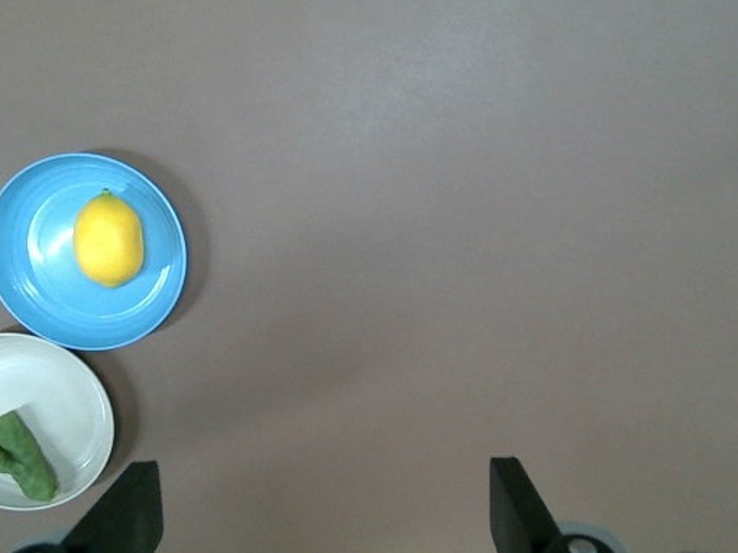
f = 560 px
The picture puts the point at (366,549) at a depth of 65.0 centimeters.
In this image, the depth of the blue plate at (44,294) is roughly 56.9 centimeters.
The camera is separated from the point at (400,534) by 64.7 centimeters.
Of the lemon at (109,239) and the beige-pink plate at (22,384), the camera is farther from the beige-pink plate.
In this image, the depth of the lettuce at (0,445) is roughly 58.0 centimeters.
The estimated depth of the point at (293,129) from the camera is 55.5 centimeters.
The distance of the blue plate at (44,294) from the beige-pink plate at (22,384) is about 10.6 centimeters.
